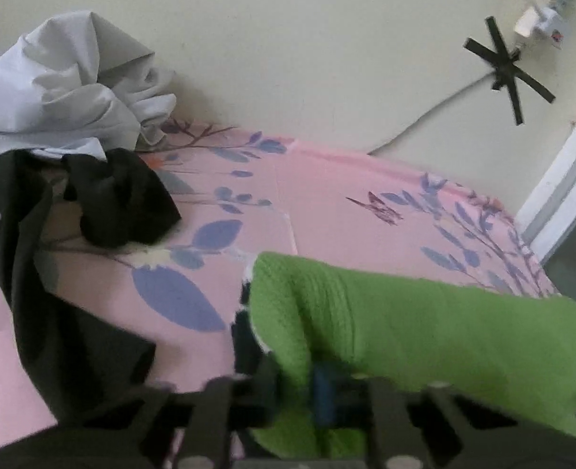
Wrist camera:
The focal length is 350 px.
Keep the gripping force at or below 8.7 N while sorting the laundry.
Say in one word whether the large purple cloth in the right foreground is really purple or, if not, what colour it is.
Green
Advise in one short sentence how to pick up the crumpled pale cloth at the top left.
Pinch a raised fold of the fabric and lift it slowly so it doesn't drag the sheet.
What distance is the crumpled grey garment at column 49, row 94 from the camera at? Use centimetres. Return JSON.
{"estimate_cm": 20.8}
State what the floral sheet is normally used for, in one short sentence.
It is normally used to cover a bed.
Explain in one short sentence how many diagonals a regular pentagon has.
A regular pentagon has five diagonals.
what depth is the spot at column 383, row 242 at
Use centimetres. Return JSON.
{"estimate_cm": 35.5}
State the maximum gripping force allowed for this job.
8.7 N
